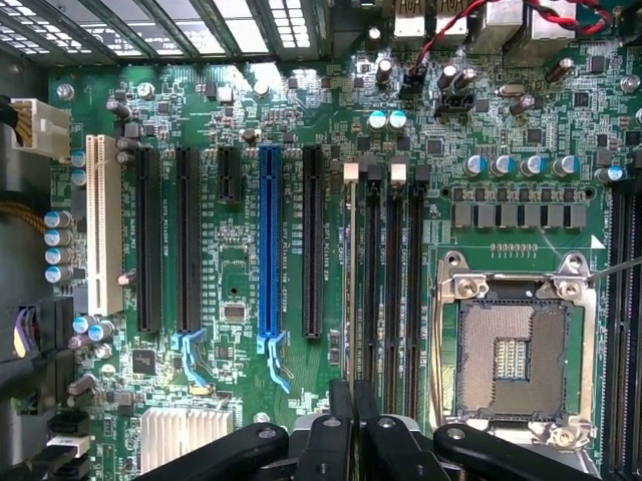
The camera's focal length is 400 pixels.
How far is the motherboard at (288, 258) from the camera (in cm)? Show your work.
Real size ≈ 27.0 cm
Opposite edges: (54, 263), (609, 253)
Apparent size = √((609 - 54)² + (263 - 253)²) = 555 px
Depth = focal length · real size / apparent size = 400 · 27.0 / 555 = 19.5 cm
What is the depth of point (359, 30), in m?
0.187
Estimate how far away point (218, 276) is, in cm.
19.9
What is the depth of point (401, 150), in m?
0.190
